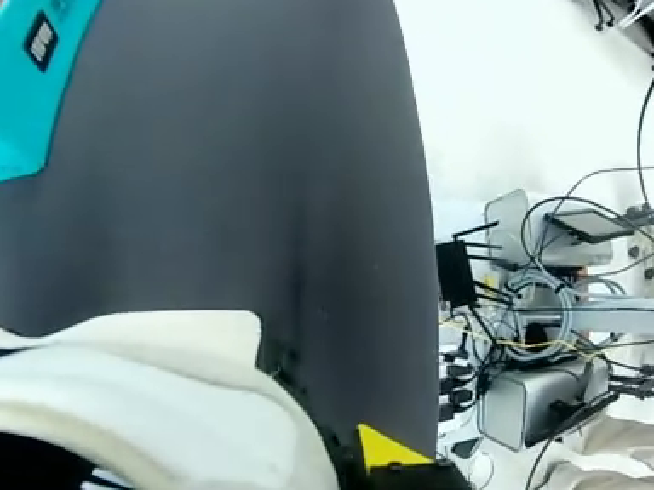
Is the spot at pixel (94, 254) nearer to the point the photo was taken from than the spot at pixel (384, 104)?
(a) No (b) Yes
b
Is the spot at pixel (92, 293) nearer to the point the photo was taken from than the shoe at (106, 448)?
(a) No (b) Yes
a
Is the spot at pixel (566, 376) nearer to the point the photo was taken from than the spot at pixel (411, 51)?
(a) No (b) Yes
b
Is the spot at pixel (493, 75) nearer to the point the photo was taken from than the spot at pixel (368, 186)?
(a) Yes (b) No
b
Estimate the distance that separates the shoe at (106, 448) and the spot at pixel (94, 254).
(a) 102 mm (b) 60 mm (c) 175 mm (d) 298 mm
d
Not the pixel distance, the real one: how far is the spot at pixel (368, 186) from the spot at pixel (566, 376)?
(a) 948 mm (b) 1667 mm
a
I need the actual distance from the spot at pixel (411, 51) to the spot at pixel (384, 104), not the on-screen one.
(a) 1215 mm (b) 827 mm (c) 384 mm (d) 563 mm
a
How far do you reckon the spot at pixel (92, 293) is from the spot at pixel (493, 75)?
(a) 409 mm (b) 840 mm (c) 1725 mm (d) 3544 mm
c
